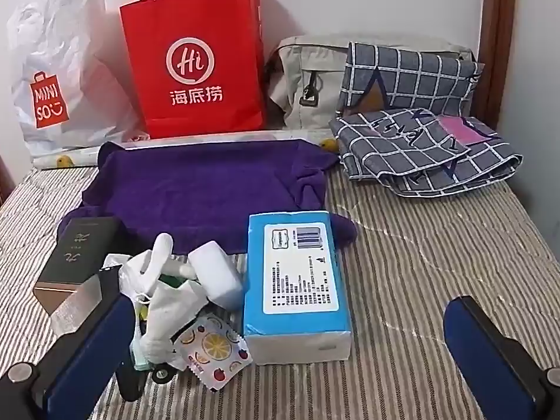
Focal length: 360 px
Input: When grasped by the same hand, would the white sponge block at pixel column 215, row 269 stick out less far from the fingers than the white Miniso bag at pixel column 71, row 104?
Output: Yes.
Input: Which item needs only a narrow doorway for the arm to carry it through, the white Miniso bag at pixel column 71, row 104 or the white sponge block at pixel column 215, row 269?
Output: The white sponge block.
